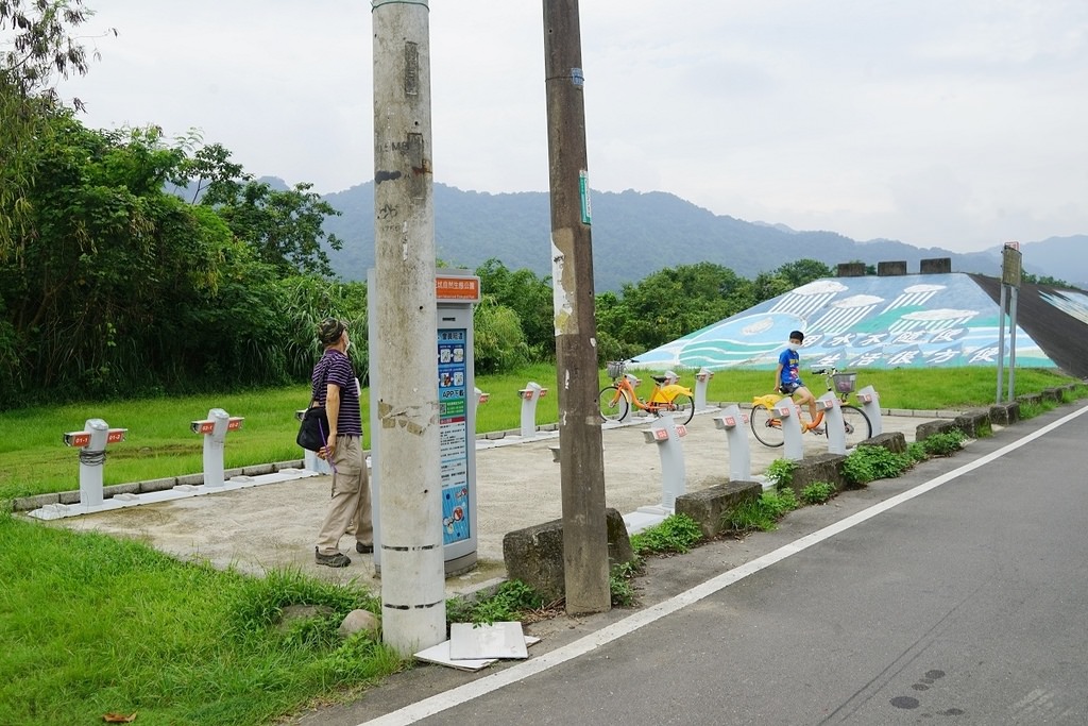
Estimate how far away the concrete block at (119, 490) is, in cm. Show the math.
Edges: (104, 492), (140, 487)
Actual size: about 38.1 cm
Size in the image = sqrt((140 - 104)^2 + (492 - 487)^2) = 36 px
Focal length: about 910 px
Depth = focal length * actual size / size in the image = 910 * 38.1 / 36 = 963.1 cm
